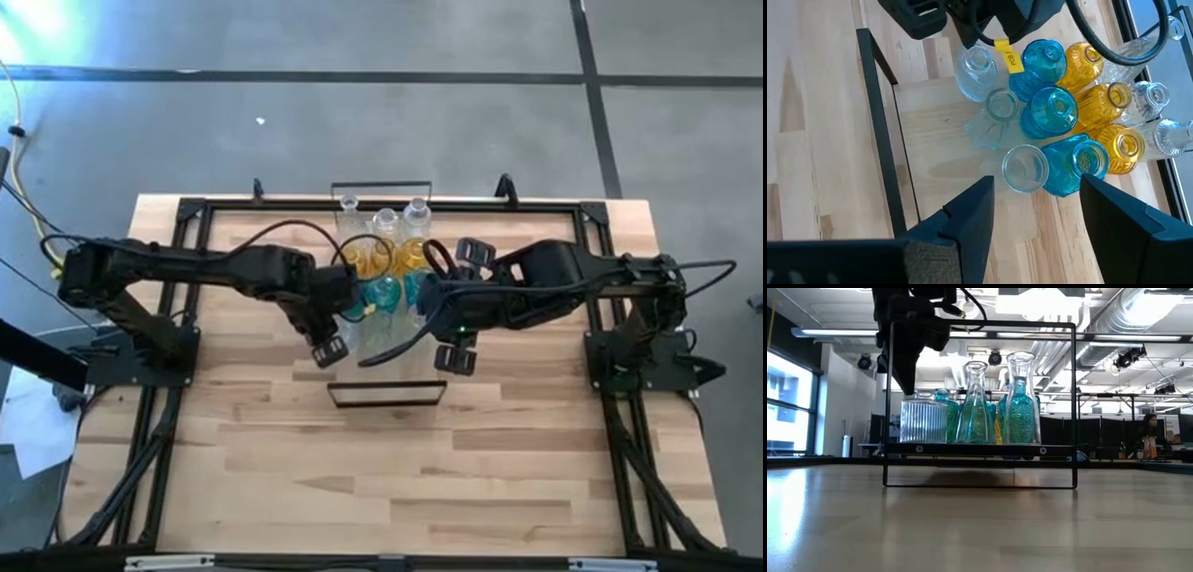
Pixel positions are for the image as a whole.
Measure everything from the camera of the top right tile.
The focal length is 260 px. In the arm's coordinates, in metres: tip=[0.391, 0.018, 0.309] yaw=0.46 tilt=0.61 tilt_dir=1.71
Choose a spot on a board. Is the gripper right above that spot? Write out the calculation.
Board: at (934, 173)
Where the gripper would land: (977, 194)
Offset right in the image: about -0.066 m
Offset up in the image: about 0.027 m
Image right, in the arm's axes = (cos(yaw), sin(yaw)) = (cos(0.46), sin(0.46)) = (0.896, 0.444)
Image up, in the arm's axes = (-sin(yaw), cos(yaw)) = (-0.444, 0.896)
Move = offset right * image right + offset up * image up = -0.066 * (0.896, 0.444) + 0.027 * (-0.444, 0.896) = (-0.071, -0.005) m
Target = tip + move = (0.391, 0.018) + (-0.071, -0.005) = (0.320, 0.013) m
Length of the move = sqrt((-0.071)^2 + (-0.005)^2) = 0.071 m
Lined up (within 0.02 m)? 0.071 >= 0.02, so no
